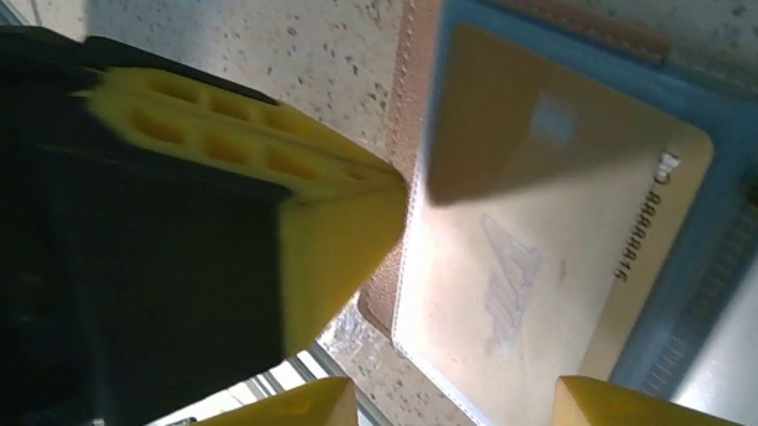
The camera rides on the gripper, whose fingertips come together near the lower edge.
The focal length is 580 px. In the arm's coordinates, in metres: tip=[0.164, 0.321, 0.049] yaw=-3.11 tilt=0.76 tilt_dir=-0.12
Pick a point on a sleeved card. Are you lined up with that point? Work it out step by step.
Sleeved card: pixel (548, 261)
Where the gripper would land, going straight down: (553, 331)
Offset right in the picture ≈ -0.003 m
Offset up in the picture ≈ 0.015 m
Picture right, in the arm's axes = (cos(yaw), sin(yaw)) = (cos(-3.11), sin(-3.11)) = (-1.000, -0.032)
Picture up, in the arm's axes = (-sin(yaw), cos(yaw)) = (0.032, -1.000)
Move = offset right * picture right + offset up * picture up = -0.003 * (-1.000, -0.032) + 0.015 * (0.032, -1.000) = (0.003, -0.015) m
Goal = tip + move = (0.164, 0.321) + (0.003, -0.015) = (0.167, 0.306) m
Distance to move = sqrt(0.003^2 + (-0.015)^2) = 0.015 m
Lined up (within 0.02 m)? 0.015 < 0.02, so yes
